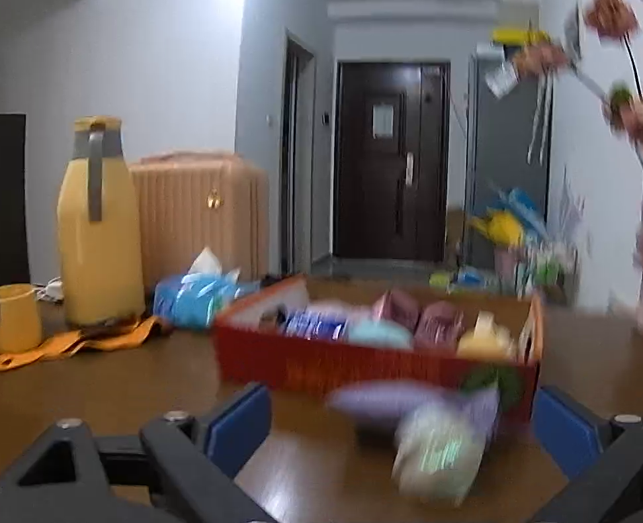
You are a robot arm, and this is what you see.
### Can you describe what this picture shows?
A two-jawed gripper with blue pads faces a brown table holding an open red box of small items, soft packets, a yellow jug and tissues, with a dark door in the background.

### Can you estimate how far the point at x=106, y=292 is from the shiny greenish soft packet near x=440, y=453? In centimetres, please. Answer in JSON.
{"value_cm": 57.8}

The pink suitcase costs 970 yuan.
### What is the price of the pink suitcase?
970 yuan

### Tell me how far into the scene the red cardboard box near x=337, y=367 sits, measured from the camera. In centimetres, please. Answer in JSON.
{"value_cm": 46.2}

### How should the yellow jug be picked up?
Hold it firmly by its grey handle and keep it upright in case there is liquid inside.

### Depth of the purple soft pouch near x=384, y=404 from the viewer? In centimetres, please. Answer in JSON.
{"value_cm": 37.2}

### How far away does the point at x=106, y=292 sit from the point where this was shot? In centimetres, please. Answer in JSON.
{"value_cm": 70.7}

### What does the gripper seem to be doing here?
Picking up or sorting soft items

